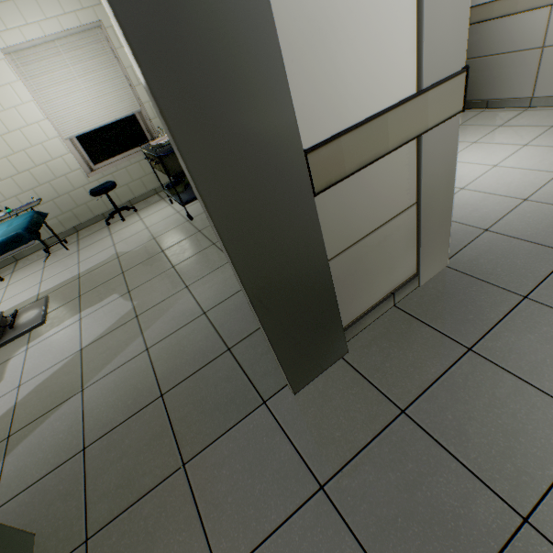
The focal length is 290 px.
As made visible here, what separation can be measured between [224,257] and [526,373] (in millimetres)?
2431

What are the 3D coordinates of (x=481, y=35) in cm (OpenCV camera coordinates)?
(255, -300, 368)

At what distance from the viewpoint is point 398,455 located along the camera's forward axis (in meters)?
1.25

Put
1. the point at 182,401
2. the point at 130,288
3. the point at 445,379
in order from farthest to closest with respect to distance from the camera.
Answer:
1. the point at 130,288
2. the point at 182,401
3. the point at 445,379

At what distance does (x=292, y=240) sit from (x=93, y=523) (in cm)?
164

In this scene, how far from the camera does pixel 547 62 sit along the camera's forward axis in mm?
3334

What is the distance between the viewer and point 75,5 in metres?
4.06

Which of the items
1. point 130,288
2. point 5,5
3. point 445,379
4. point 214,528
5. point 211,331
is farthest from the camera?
point 5,5

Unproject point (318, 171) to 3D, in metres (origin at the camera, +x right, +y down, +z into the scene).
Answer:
(0.16, -0.40, 1.13)

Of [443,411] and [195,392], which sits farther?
[195,392]

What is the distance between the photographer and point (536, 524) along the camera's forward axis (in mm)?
991

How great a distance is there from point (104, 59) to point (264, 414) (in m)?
5.48

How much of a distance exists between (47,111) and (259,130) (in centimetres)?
511

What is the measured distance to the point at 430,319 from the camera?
1.73m

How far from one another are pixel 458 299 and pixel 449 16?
1385 mm

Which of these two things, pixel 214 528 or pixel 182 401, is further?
pixel 182 401

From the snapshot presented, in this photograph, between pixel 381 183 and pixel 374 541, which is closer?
pixel 374 541

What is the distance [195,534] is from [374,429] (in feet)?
2.94

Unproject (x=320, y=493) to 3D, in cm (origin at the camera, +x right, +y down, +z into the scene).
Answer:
(18, 91, 123)

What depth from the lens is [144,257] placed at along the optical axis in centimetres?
353

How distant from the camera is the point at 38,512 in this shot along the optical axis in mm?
1509

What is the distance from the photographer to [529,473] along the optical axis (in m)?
1.09

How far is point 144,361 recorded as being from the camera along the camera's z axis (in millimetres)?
2142
